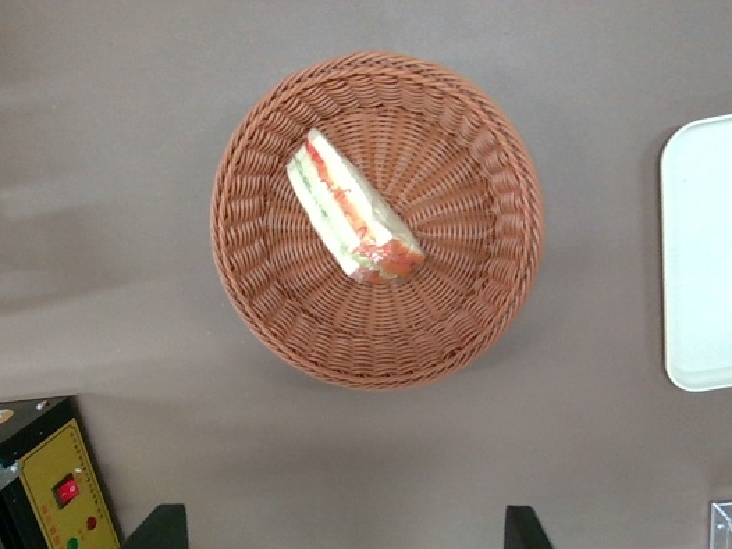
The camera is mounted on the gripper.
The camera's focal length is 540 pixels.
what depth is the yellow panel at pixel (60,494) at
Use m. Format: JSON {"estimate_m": 0.551}
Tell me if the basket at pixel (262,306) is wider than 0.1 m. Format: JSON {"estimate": true}
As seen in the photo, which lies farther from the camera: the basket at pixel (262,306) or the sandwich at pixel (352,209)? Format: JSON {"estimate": "basket"}
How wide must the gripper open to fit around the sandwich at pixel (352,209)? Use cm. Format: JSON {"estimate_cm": 5.6}
